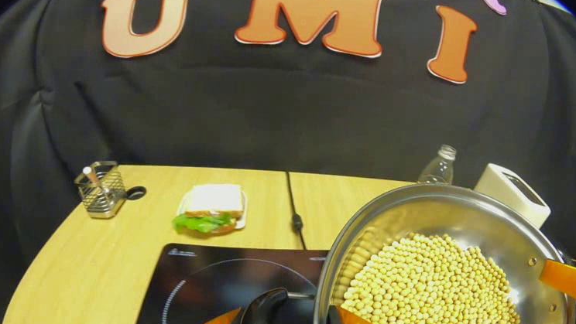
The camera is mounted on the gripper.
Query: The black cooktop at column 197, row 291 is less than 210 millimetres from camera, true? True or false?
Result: false
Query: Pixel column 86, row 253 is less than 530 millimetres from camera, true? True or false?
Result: true
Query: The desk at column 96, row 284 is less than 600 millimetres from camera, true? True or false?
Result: true
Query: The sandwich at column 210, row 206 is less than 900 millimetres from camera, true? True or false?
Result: true
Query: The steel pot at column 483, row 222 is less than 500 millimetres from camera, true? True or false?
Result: true
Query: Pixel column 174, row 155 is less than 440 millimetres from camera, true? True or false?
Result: false
